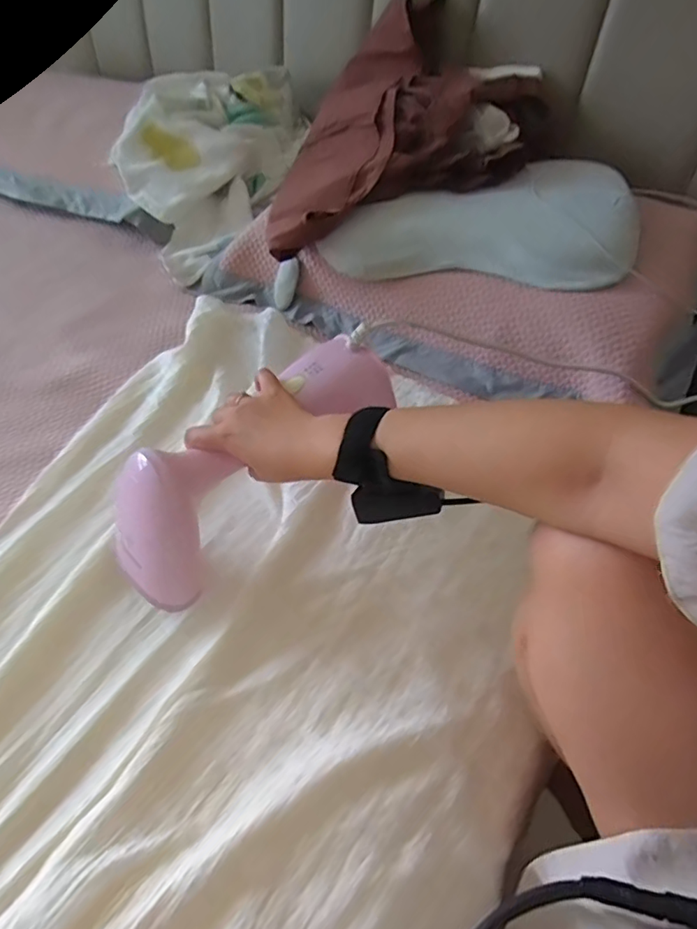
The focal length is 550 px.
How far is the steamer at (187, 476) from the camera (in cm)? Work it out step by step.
Endpoints: (120, 565), (363, 326)
Real span ≈ 30.3 cm
Span in pixels = √((363 − 120)² + (565 − 326)²) = 341 px
Distance from the camera = focal length × real span ÷ span in pixels = 550 × 30.3 ÷ 341 = 48.9 cm
